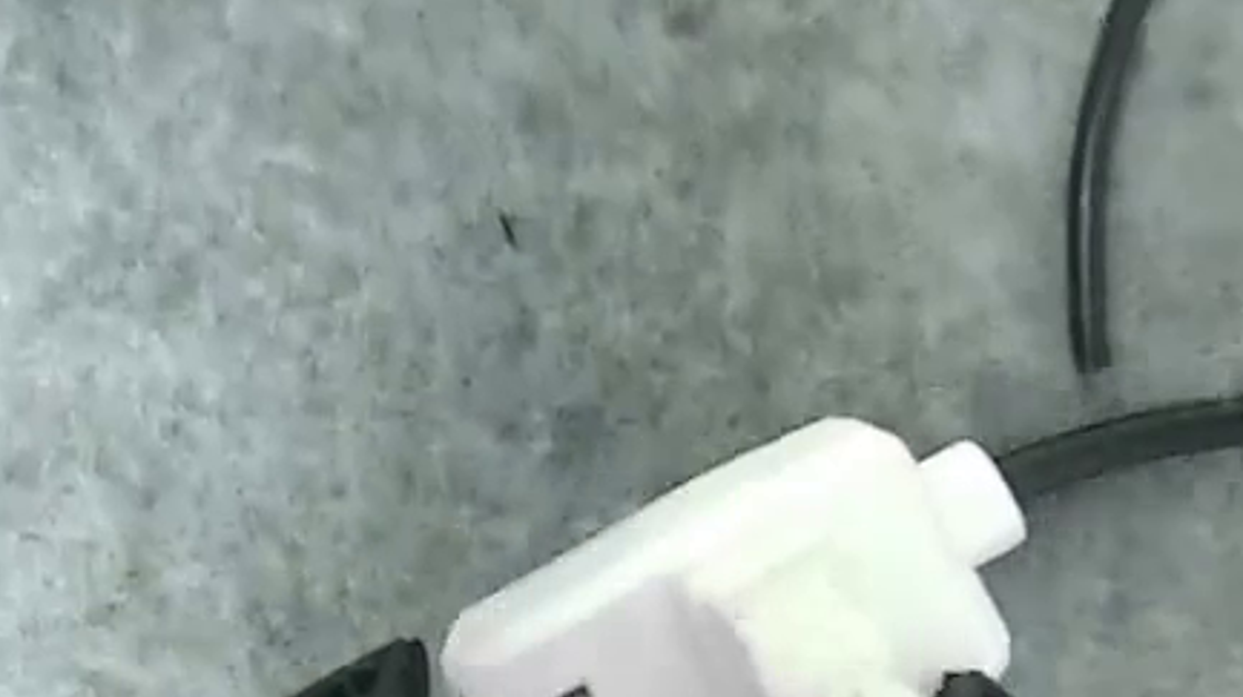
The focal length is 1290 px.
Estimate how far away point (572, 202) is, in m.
0.14
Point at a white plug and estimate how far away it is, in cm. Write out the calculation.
Position in the image: (724, 666)
Endpoints: (461, 695), (1005, 631)
Size in pixels = sqrt((1005 - 461)^2 + (695 - 631)^2) = 548 px
Real size ≈ 4.8 cm
Depth = focal length * real size / size in pixels = 1290 * 4.8 / 548 = 11.3 cm
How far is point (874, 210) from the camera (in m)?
0.13
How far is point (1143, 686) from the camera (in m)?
0.13
